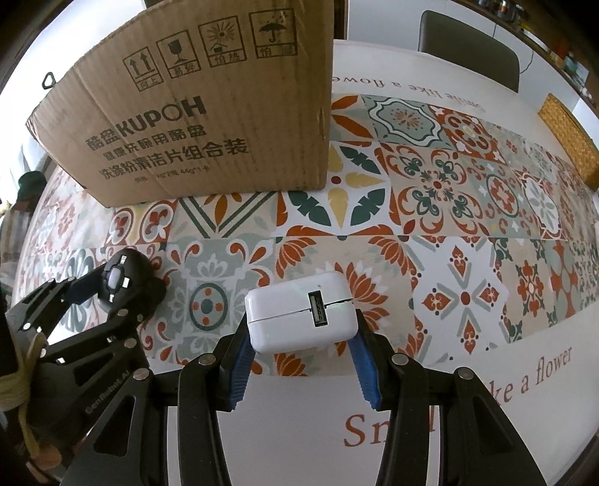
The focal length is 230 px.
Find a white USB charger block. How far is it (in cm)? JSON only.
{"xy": [304, 313], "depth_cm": 8.5}
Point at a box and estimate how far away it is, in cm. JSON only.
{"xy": [206, 97], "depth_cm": 8.7}
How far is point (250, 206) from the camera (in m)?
0.170
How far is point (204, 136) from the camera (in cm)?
11.3
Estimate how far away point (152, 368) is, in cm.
12.8
